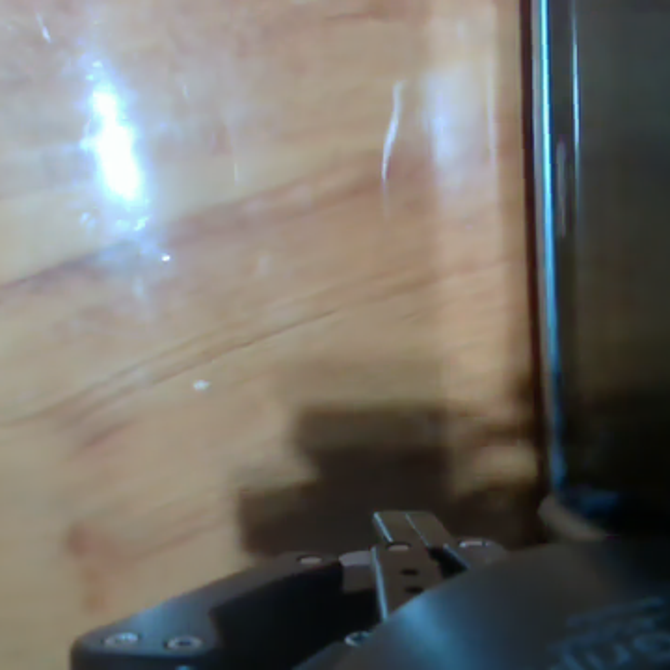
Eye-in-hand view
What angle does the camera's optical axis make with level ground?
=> 79 deg.
